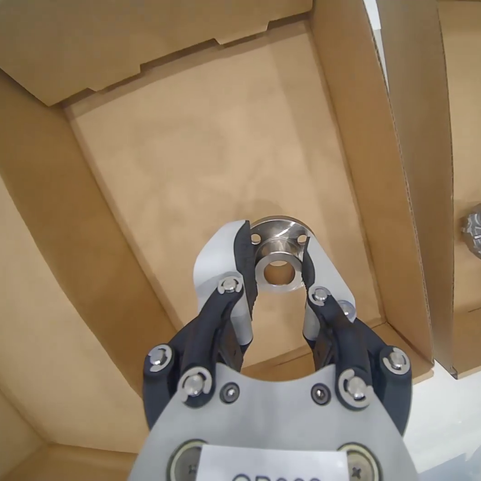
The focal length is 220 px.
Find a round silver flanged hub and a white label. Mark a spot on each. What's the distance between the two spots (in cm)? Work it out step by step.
Round silver flanged hub: at (279, 239), depth ≈ 13.6 cm
White label: at (220, 463), depth ≈ 4.5 cm
Offset across the image ≈ 5.3 cm
Depth offset = 13.6 − 4.5 = 9.1 cm
Straight-line distance = √(offset across the image² + depth offset²) = √(5.3² + 9.1²) = 10.5 cm
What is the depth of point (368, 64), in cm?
13.3
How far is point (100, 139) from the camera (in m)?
0.163
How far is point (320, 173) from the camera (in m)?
0.183
